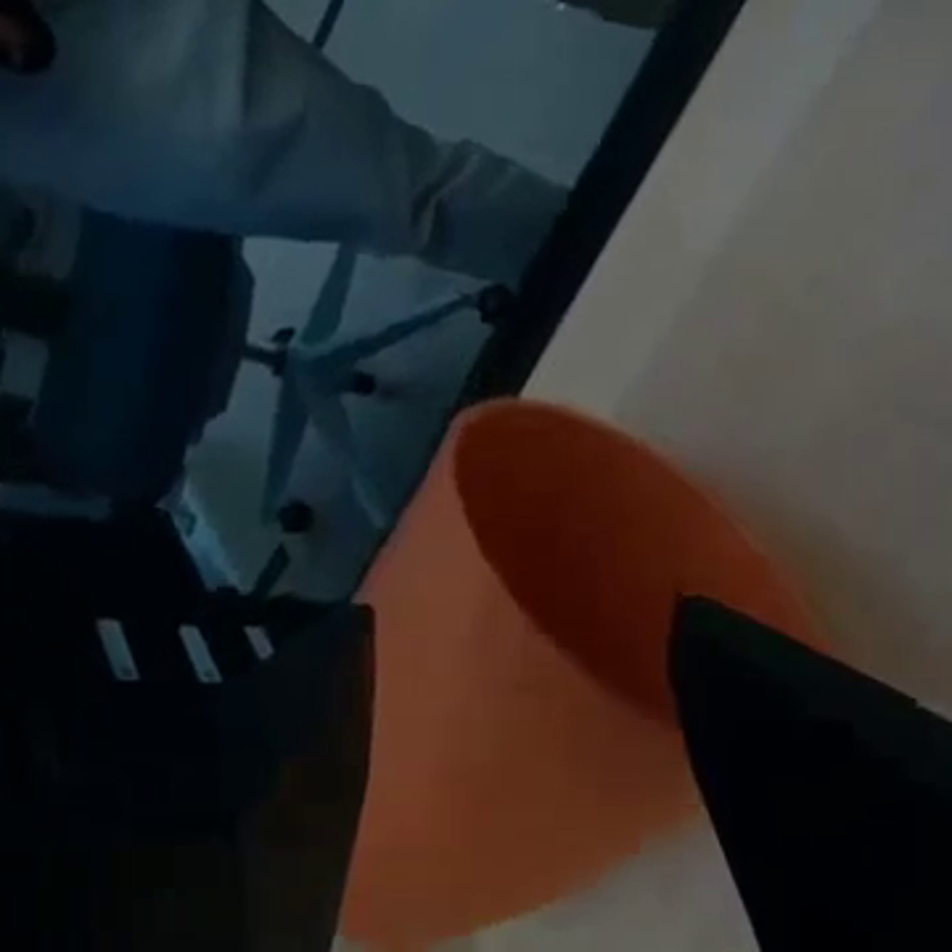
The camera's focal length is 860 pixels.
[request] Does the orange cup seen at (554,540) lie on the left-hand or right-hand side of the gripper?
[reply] right
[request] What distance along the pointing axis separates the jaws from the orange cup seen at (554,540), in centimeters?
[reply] Roughly 6.0 centimeters ahead of the tips.
